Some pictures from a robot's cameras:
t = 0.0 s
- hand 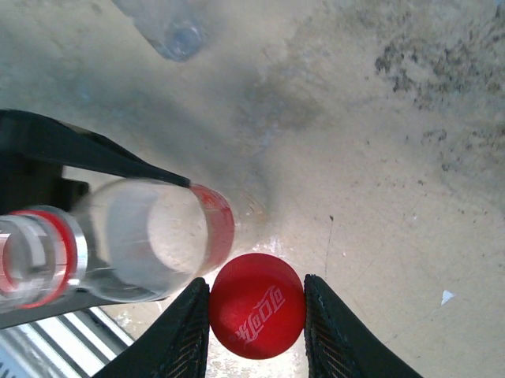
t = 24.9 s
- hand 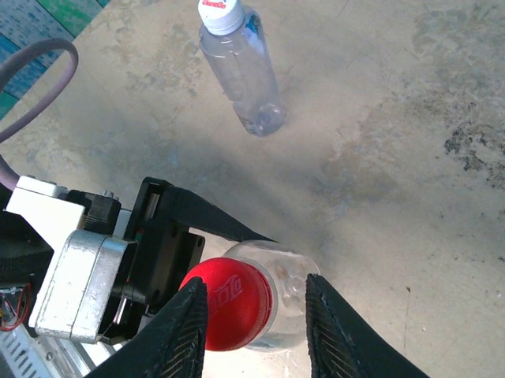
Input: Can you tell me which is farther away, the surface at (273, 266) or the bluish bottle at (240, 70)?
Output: The bluish bottle at (240, 70).
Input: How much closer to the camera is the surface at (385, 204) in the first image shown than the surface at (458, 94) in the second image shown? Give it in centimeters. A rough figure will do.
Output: 5 centimetres.
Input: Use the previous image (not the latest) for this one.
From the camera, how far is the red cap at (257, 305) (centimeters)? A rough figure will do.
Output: Approx. 9 centimetres.
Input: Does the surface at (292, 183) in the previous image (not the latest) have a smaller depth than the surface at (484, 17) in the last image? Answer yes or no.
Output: Yes.
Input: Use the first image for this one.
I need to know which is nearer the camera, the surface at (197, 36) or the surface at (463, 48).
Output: The surface at (463, 48).
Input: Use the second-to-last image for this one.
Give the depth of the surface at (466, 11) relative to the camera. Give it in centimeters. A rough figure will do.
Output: Approx. 29 centimetres.
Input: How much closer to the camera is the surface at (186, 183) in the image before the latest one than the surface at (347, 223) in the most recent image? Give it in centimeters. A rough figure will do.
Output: 17 centimetres.
